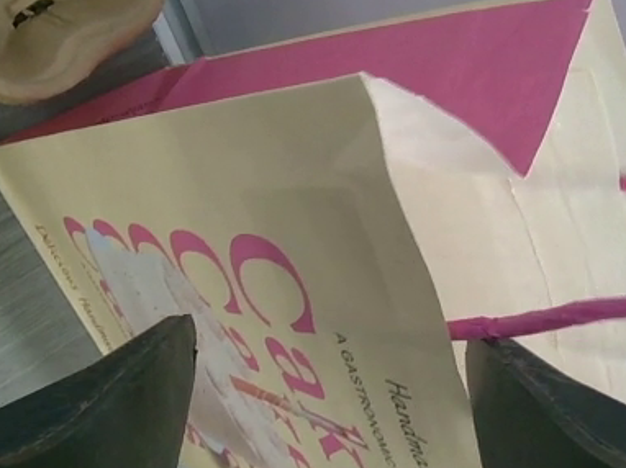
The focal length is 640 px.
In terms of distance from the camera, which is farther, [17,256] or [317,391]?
[17,256]

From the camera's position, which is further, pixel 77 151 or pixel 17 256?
pixel 17 256

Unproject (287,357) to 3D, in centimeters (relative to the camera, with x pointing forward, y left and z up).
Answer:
(19.9, 0.8, -3.8)

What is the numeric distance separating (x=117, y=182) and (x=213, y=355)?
7.3 cm

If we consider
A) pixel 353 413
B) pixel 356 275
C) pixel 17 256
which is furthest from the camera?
pixel 17 256

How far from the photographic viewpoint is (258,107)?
0.149 meters

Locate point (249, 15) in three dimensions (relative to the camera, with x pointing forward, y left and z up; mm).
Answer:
(370, 35, 124)

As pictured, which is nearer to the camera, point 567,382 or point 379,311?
point 567,382

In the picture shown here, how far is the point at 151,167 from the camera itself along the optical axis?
0.199 metres

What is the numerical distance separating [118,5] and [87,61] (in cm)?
3.1

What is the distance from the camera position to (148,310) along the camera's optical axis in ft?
0.885

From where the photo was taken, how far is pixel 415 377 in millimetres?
154

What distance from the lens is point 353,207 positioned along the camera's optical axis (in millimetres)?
141

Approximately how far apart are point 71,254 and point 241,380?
123 mm

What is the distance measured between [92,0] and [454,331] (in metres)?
0.238

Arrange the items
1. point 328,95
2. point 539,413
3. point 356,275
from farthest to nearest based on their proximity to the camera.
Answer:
point 356,275 > point 328,95 > point 539,413

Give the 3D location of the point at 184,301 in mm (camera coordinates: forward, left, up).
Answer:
(236, 47, -25)

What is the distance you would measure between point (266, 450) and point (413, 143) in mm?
169

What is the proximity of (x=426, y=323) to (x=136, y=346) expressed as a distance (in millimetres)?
62

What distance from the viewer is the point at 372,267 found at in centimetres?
14.6

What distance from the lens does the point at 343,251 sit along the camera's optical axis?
15.1 cm

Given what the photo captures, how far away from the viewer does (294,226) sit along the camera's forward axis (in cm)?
16.1

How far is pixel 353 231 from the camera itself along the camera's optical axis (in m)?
0.145
